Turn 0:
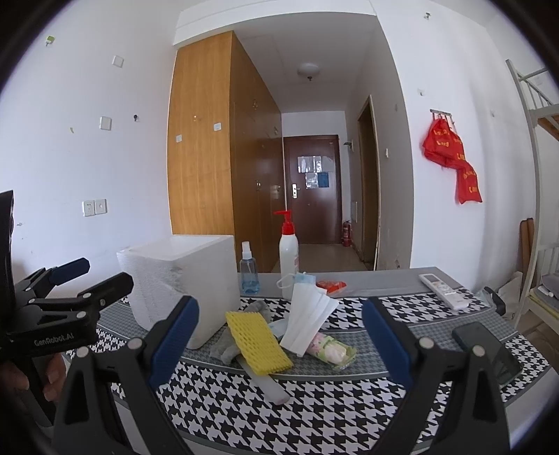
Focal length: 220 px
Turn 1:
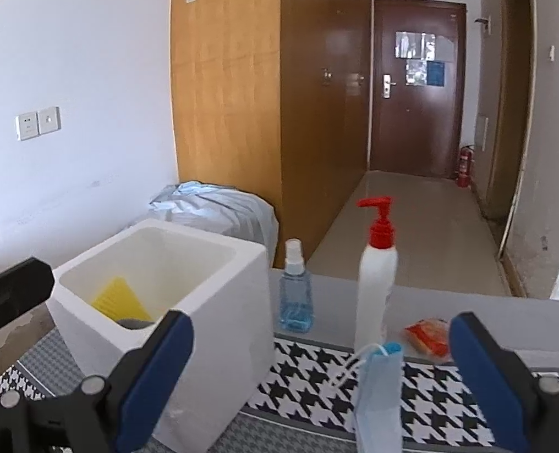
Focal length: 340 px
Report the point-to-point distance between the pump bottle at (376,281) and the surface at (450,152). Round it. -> 141 in
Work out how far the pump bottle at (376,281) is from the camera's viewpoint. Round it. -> 13 in
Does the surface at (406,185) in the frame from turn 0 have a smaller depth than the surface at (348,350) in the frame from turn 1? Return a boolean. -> false
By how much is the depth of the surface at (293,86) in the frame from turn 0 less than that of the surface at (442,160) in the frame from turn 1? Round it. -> 36 in
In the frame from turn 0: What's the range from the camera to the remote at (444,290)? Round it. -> 15 in
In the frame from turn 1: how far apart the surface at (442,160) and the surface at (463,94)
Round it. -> 31 in
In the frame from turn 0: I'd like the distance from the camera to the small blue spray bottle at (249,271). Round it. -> 20 in
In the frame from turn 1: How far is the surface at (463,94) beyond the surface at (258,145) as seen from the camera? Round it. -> 61 in
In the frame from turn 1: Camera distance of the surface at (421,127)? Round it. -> 131 in
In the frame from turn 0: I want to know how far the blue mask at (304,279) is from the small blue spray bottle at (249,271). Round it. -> 7 in
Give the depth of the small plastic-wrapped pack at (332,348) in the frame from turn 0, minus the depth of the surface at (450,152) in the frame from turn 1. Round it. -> -121 in
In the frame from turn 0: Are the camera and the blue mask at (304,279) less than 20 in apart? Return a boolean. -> true
